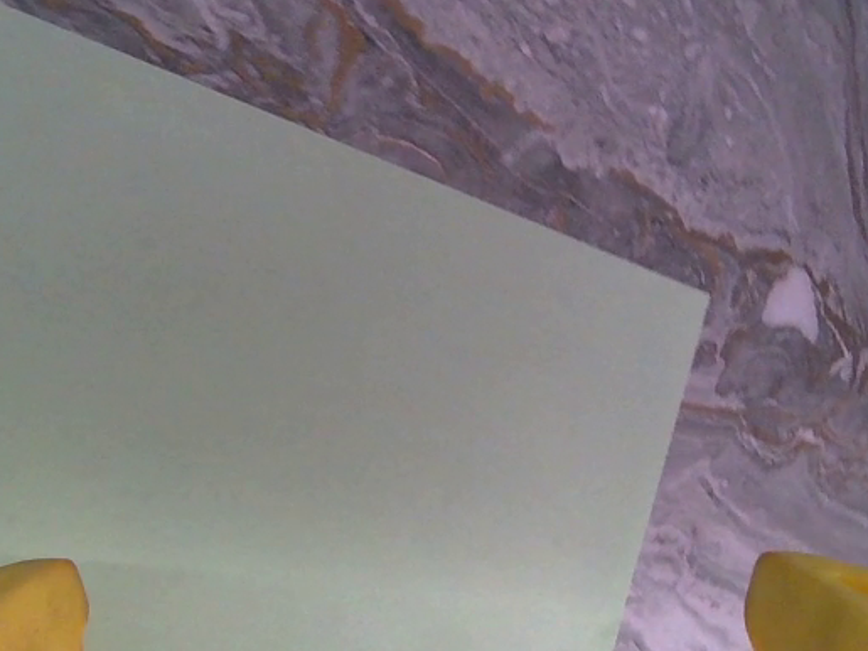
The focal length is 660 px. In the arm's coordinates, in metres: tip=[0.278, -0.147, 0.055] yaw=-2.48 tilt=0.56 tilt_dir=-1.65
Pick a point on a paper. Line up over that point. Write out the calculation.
Paper: at (336, 419)
Spot straight below the gripper: (329, 513)
Error right in the picture ≈ 0.002 m
Error up in the picture ≈ 0.019 m
Picture right, in the arm's axes = (cos(yaw), sin(yaw)) = (cos(-2.48), sin(-2.48)) = (-0.789, -0.614)
Picture up, in the arm's axes = (-sin(yaw), cos(yaw)) = (0.614, -0.789)
Move = error right × picture right + error up × picture up = 0.002 × (-0.789, -0.614) + 0.019 × (0.614, -0.789) = (0.010, -0.016) m
New position = tip + move = (0.278, -0.147) + (0.010, -0.016) = (0.288, -0.163) m
Length of the move = √(0.010² + (-0.016)²) = 0.019 m
Lined up before the move (within 0.02 m)? 0.019 < 0.02, so yes
